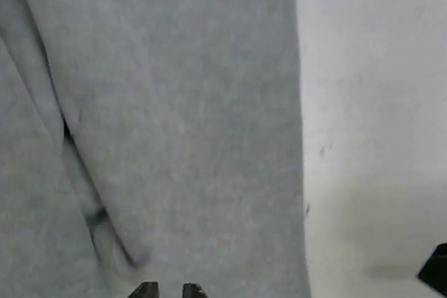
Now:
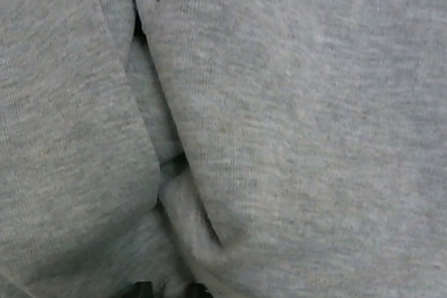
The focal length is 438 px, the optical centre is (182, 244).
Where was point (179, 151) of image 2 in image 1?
[100, 210]
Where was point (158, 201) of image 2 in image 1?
[91, 243]
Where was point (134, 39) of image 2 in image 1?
[65, 139]
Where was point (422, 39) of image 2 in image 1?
[244, 125]
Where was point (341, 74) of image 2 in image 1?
[197, 150]
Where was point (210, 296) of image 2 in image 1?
on the gripper
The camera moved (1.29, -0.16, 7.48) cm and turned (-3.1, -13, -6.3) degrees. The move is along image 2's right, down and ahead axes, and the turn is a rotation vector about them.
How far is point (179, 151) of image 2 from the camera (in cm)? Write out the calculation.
Same point in image 1: (100, 210)
Lens distortion: small
Corrected for the turn = (100, 210) rotated by (3.1, 13, 6.3) degrees = (205, 183)
Parallax in y = 183 - 151 = 32 px
Pixels from centre = 183 - 244 = -61 px
Depth = (focal length * move down - pixels from centre * move ahead) / parallax = (438 * (-0.16) - (-61) * 7.48) / 32 = (-70.08 - (-456.28)) / 32 = 386.2 / 32 = 12.1 cm
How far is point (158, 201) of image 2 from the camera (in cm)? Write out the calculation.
Same point in image 1: (91, 243)
Lens distortion: small
Corrected for the turn = (91, 243) rotated by (3.1, 13, 6.3) degrees = (193, 215)
Parallax in x = 193 - 158 = 35 px
Pixels from centre = 193 - 182 = 11 px
Depth = (focal length * move right - pixels from centre * move ahead) / parallax = (438 * 1.29 - 11 * 7.48) / 35 = (565.02 - 82.28) / 35 = 482.74 / 35 = 13.8 cm
